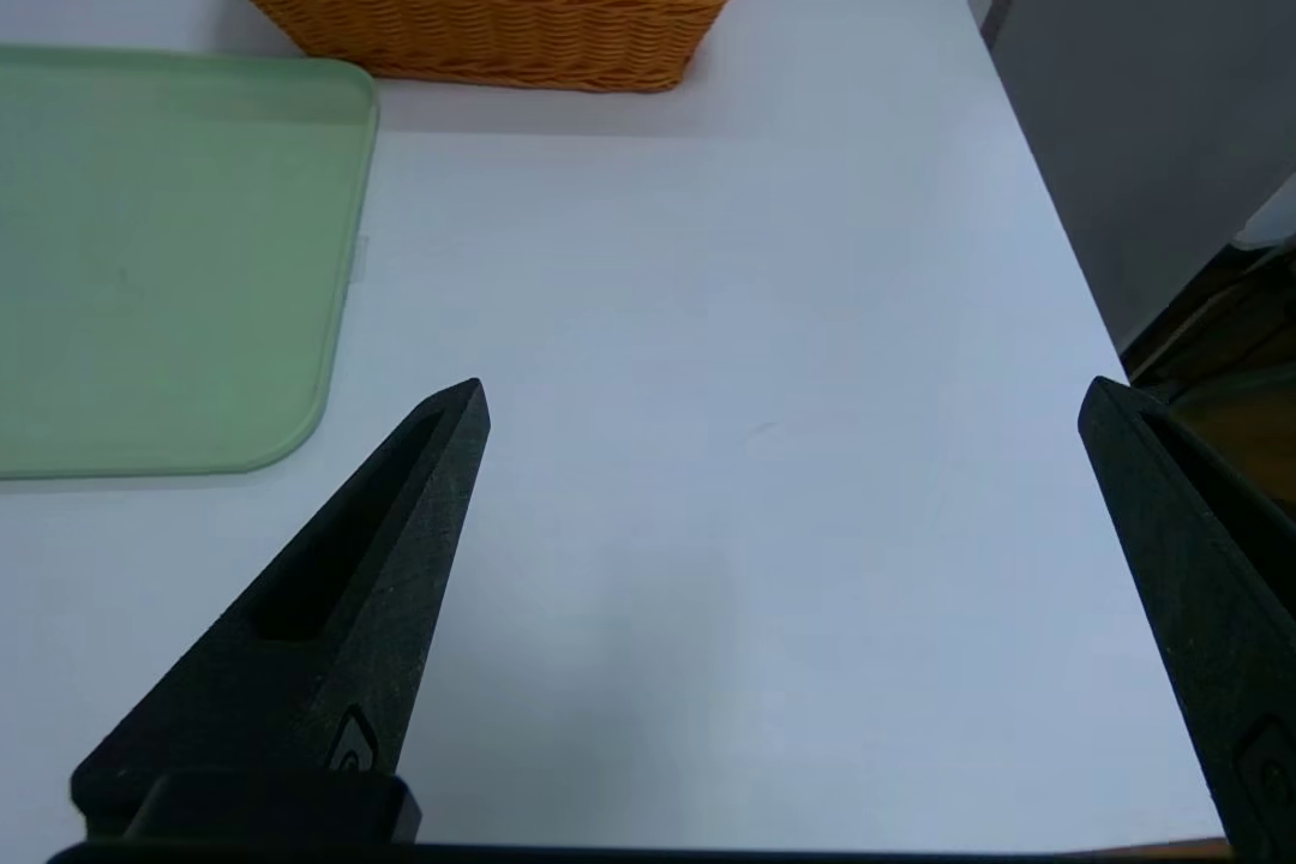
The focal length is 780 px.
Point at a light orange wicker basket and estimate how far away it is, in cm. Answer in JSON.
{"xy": [604, 46], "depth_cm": 44.2}
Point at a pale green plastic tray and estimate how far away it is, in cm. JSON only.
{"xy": [156, 172], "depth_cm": 40.4}
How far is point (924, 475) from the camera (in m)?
0.369
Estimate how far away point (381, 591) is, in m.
0.081
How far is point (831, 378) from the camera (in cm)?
39.2
